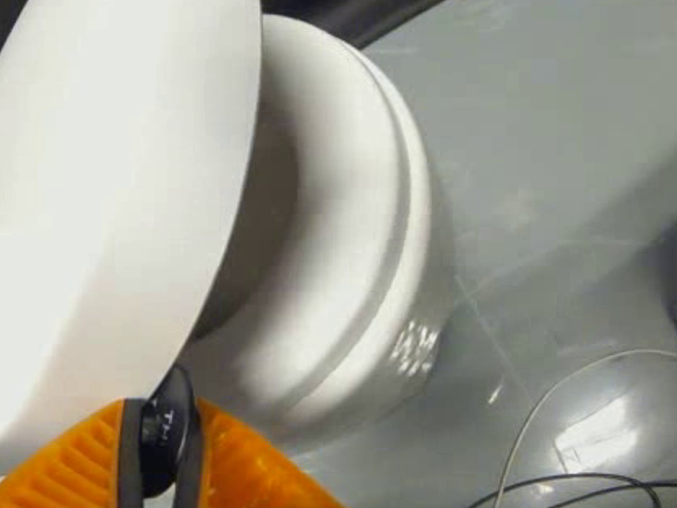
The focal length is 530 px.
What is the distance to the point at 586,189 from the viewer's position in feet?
1.929

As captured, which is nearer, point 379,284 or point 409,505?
point 379,284

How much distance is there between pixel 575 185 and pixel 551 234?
7.4 centimetres

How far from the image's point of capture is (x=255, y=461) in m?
0.112

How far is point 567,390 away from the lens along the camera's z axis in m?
0.533

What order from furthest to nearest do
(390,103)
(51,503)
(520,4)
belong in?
(520,4) > (390,103) > (51,503)

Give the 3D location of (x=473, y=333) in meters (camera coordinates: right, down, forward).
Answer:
(0.157, 0.103, 0.587)

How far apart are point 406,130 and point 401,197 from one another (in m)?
0.044

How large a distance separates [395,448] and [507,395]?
0.454 feet

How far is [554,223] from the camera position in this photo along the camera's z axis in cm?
59.0

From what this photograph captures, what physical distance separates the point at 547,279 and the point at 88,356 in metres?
0.546

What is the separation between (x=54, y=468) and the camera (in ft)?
0.314

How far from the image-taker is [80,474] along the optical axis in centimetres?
9.6

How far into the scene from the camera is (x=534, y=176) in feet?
2.008

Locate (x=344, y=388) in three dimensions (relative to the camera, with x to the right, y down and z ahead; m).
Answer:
(0.006, 0.071, 0.242)

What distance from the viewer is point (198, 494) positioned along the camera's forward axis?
0.313 ft

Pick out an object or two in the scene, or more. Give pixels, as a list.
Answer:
- white toilet (336,239)
- grey floor (612,127)

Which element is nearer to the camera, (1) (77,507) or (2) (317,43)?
(1) (77,507)
